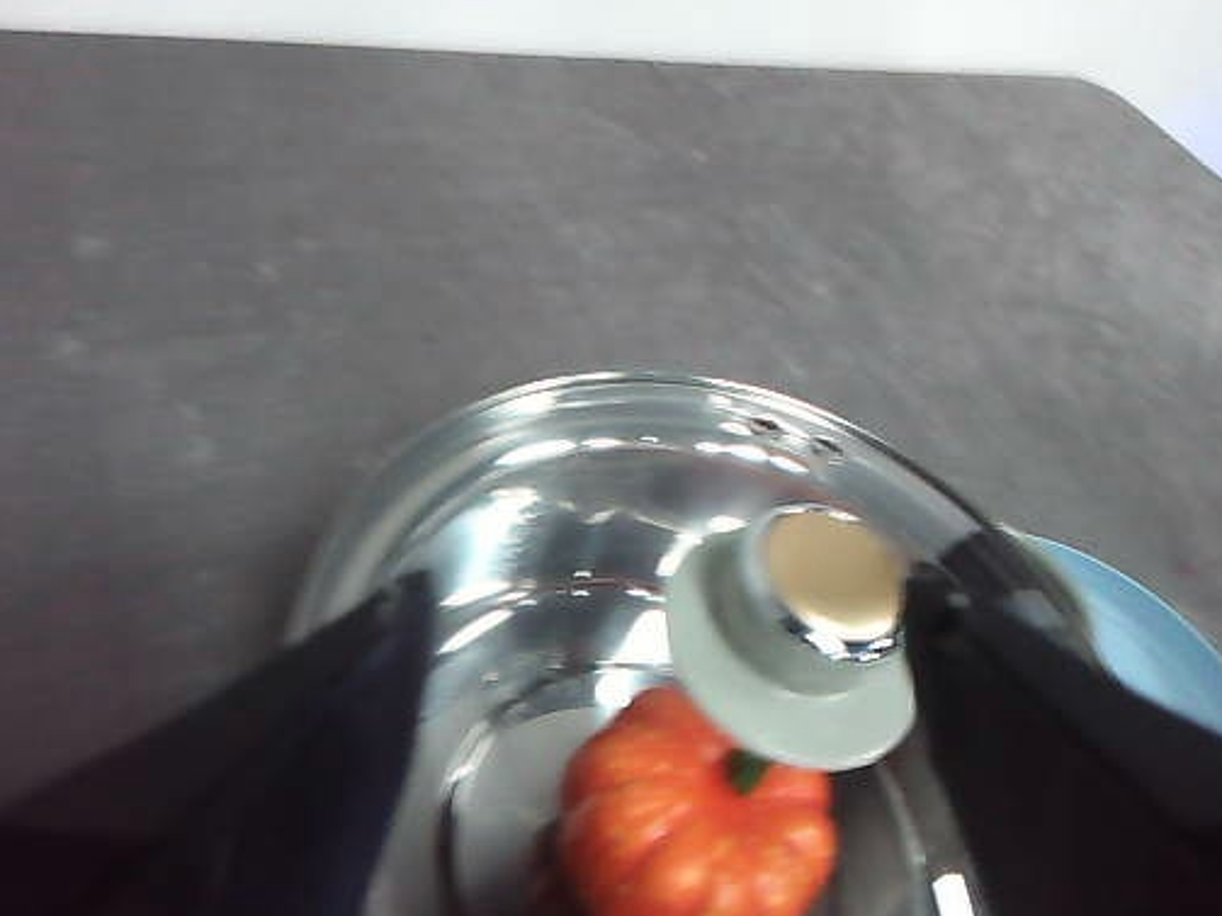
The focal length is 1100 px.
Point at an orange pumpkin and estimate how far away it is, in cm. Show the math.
Location: (698, 846)
Edge pixels: (567, 776), (802, 914)
Size in pixels = √((802 - 567)² + (914 - 776)²) = 273 px
Real size ≈ 7.5 cm
Distance from the camera = focal length · real size / size in pixels = 1100 · 7.5 / 273 = 30.2 cm
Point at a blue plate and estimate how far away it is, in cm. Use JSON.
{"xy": [1152, 647], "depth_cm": 55.8}
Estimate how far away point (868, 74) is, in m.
0.999
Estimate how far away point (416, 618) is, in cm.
12.1
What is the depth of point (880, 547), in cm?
27.4
